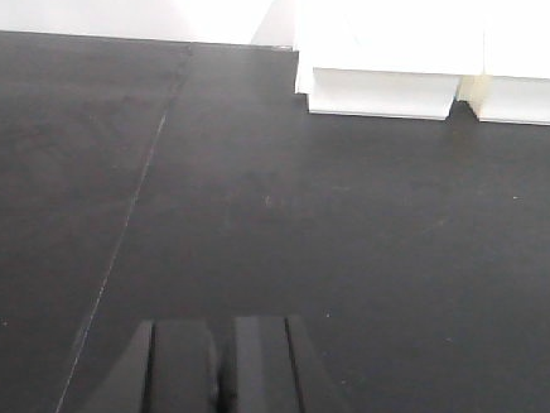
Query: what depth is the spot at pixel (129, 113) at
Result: 57.0 cm.
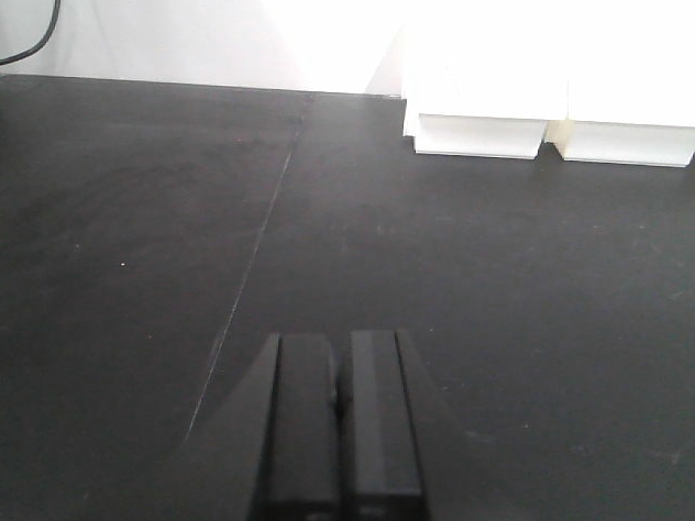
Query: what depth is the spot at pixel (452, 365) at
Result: 33.5 cm.
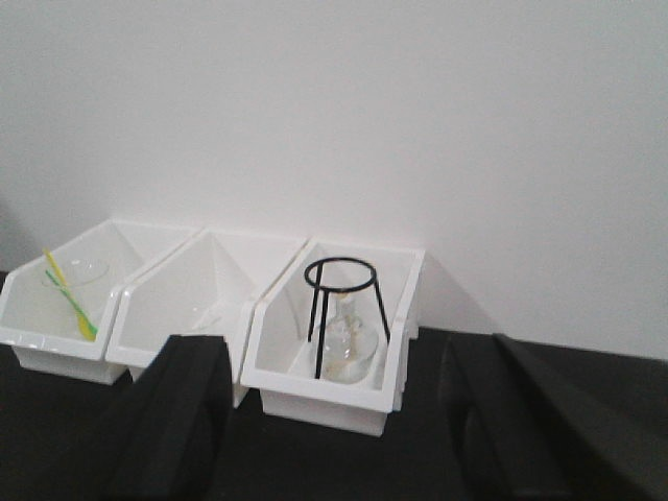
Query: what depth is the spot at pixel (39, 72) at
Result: 71.9 cm.
